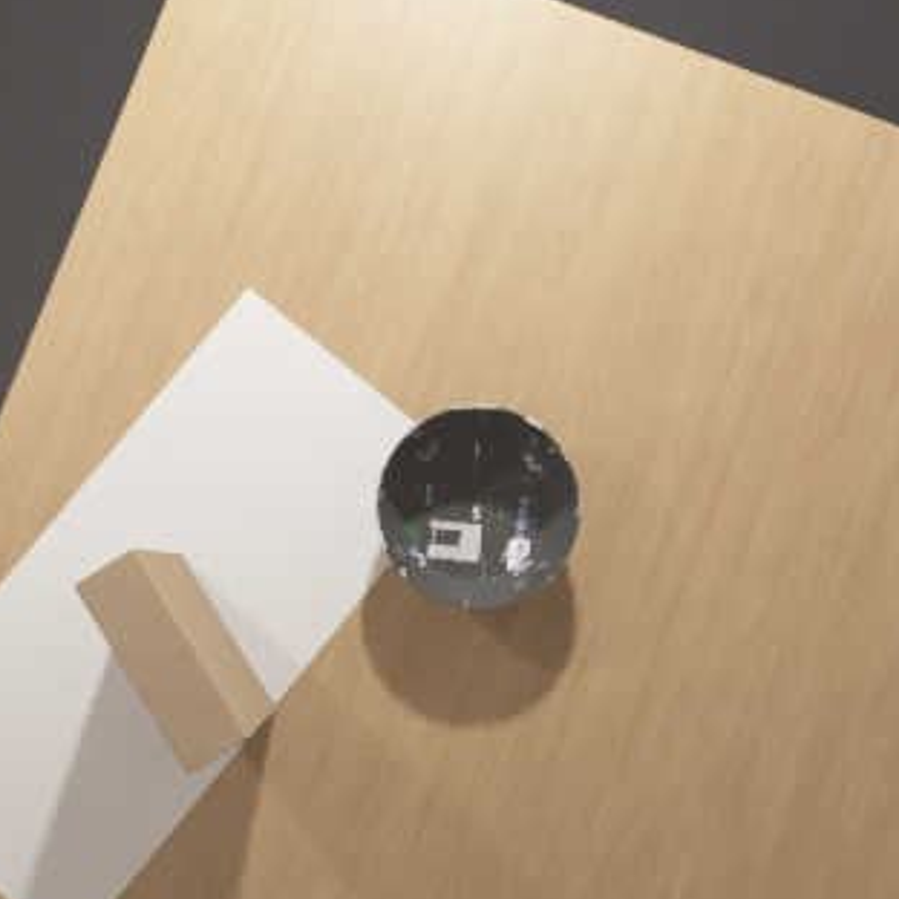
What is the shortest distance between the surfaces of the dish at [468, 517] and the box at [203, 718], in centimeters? 12.6 centimetres
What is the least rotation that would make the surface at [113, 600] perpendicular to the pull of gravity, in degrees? 0 degrees
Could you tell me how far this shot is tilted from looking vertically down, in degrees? 6 degrees
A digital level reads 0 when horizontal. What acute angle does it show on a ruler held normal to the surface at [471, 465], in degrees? 90 degrees
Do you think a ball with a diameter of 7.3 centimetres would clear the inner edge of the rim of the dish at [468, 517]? yes
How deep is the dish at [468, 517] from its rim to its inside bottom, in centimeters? 4.4 centimetres
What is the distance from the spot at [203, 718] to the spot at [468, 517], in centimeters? 27.8 centimetres
